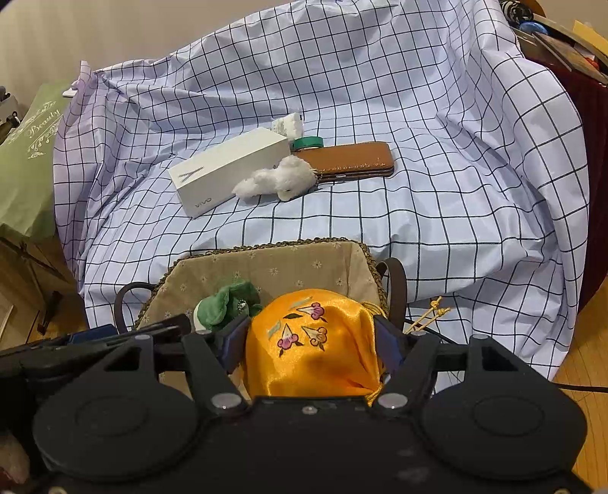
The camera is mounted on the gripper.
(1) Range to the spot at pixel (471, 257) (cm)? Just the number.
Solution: 28.8
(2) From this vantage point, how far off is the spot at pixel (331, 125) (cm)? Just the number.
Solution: 53.9
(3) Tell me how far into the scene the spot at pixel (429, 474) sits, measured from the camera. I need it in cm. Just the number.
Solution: 3.4
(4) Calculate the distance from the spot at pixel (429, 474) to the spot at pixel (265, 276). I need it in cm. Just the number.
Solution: 30.4
